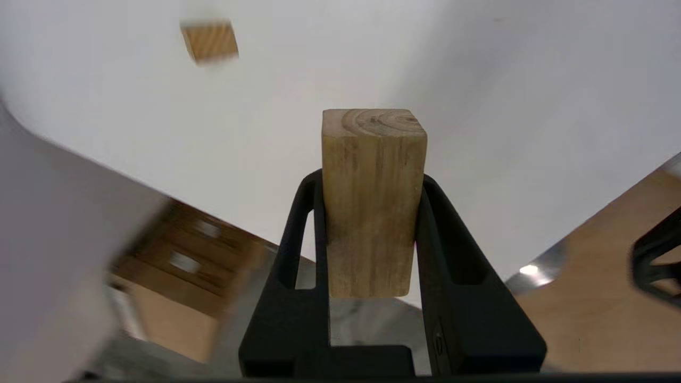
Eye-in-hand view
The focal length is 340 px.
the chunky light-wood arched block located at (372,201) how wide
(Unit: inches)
I'd put it at 1.1 in.

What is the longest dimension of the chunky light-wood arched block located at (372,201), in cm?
Maybe 6.6 cm.

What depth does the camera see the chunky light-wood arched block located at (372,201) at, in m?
Depth: 0.104 m.

